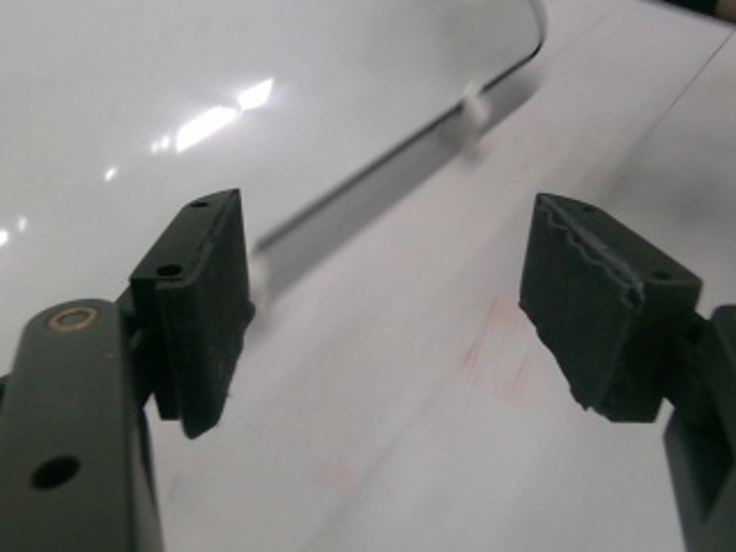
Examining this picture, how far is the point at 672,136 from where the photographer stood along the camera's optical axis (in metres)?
0.343

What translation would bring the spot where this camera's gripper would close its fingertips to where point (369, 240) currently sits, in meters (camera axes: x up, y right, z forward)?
(0.014, -0.002, 0.152)

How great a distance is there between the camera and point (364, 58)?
0.824 feet

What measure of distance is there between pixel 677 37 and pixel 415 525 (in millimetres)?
463

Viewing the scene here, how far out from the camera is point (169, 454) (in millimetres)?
185

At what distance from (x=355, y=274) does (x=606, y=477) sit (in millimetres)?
136

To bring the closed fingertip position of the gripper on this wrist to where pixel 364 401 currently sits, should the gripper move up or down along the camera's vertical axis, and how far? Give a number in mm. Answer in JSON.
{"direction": "down", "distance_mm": 56}

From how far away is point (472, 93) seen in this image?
285 millimetres

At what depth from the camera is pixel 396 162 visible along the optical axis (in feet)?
0.984

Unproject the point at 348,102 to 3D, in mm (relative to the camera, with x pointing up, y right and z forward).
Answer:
(85, -10, 243)

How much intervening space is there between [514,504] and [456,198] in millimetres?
163

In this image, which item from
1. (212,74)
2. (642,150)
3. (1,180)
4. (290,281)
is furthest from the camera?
(642,150)

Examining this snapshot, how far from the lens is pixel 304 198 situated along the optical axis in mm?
226

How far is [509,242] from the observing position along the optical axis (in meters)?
0.268

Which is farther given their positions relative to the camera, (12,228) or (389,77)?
(389,77)

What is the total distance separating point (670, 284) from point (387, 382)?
14.8 cm

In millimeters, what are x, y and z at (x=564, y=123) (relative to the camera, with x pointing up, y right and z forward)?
(104, 133, 340)

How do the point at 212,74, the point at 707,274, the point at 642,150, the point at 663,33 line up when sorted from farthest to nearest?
the point at 663,33
the point at 642,150
the point at 707,274
the point at 212,74

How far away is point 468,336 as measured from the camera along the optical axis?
0.750ft

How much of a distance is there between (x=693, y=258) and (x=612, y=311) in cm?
23.5

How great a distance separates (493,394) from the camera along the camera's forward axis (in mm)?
212

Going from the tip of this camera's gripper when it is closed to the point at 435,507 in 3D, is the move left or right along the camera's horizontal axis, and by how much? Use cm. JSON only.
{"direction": "right", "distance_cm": 2.2}

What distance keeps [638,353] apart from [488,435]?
13.2 cm

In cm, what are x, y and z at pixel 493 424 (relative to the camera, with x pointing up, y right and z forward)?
(-6.0, 5.1, 20.4)

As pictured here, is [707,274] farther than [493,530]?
Yes

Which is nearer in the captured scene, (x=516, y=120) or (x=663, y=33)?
(x=516, y=120)

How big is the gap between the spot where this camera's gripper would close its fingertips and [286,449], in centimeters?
11.4
